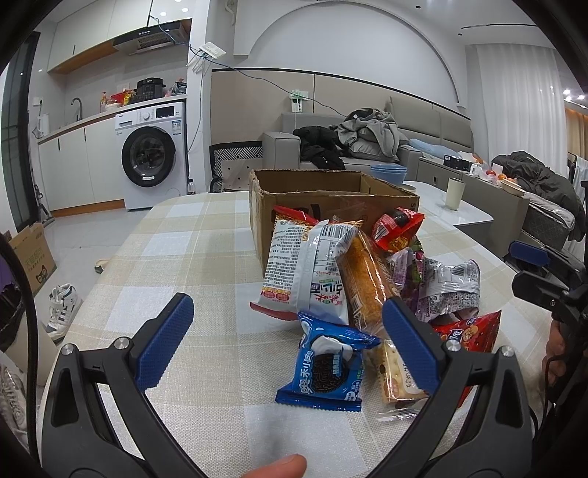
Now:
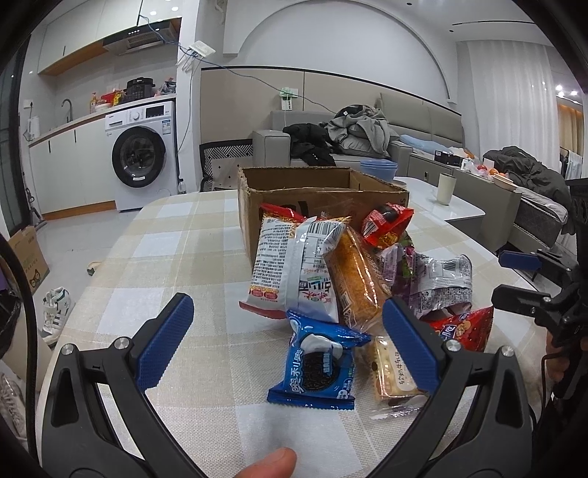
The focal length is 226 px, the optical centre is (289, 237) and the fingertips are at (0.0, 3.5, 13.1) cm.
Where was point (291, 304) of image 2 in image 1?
[303, 306]
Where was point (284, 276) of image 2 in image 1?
[297, 278]
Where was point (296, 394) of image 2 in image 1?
[304, 395]
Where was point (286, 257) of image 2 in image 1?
[299, 259]
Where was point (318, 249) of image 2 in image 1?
[330, 252]
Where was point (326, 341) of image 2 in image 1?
[337, 343]
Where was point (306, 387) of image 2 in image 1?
[315, 388]
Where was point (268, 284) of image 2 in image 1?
[280, 285]
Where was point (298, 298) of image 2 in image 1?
[310, 300]
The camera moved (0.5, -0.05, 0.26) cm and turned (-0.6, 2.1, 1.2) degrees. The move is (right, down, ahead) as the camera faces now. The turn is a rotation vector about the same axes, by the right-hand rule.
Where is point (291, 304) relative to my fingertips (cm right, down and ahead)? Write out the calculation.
Same point in image 1: (303, 306)
Lens distortion: small
Without the rotation = (303, 306) rotated by (0.6, -2.1, -1.2) degrees = (296, 303)
Disparity in x = 296 - 291 = 5 px, too small to triangulate
Depth ≈ 21.1 cm
Right of the camera ≈ 0.3 cm
Down from the camera ≈ 6.5 cm
Offset = (right, down, depth) - fingertips = (0.3, 6.5, 21.1) - (0.0, 3.5, 13.1) = (0.3, 3.0, 8.0) cm
Would the fingertips close on that exact spot? no
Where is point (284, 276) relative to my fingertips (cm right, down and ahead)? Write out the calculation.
Same point in image 1: (297, 278)
Lens distortion: small
Without the rotation = (297, 278) rotated by (0.6, -2.1, -1.2) degrees = (290, 275)
Disparity in x = 290 - 284 = 6 px, too small to triangulate
Depth ≈ 21.5 cm
Right of the camera = (x - centre x) * depth / focal length = (284 - 289) * 21.5 / 226 = -0.5 cm
Down from the camera = (y - centre y) * depth / focal length = (276 - 237) * 21.5 / 226 = 3.7 cm
Offset = (right, down, depth) - fingertips = (-0.5, 3.7, 21.5) - (0.0, 3.5, 13.1) = (-0.5, 0.2, 8.4) cm
Would the fingertips close on that exact spot? no
